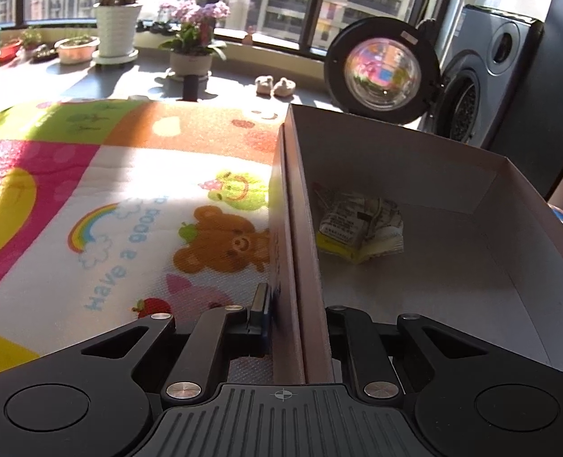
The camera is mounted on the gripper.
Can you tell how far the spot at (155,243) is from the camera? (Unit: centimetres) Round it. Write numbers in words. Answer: Nineteen centimetres.
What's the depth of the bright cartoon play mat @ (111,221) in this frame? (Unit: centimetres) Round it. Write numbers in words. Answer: Twenty centimetres.
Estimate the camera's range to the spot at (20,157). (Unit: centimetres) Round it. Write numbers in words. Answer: Twenty-four centimetres.
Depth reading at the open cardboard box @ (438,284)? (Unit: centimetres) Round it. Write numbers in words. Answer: Nineteen centimetres.
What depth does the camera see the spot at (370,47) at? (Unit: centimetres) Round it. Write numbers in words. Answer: One hundred twenty-three centimetres.
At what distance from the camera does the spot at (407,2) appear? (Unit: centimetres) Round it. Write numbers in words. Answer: One hundred seventy-four centimetres.
